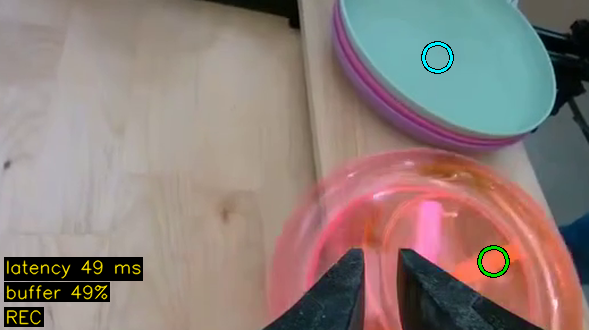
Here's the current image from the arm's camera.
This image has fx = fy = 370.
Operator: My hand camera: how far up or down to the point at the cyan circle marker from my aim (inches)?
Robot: 2.7 inches up
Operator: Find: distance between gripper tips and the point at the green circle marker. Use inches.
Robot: ~6.4 inches
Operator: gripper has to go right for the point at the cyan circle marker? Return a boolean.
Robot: true
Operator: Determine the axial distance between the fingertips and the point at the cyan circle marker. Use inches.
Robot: ~8.9 inches
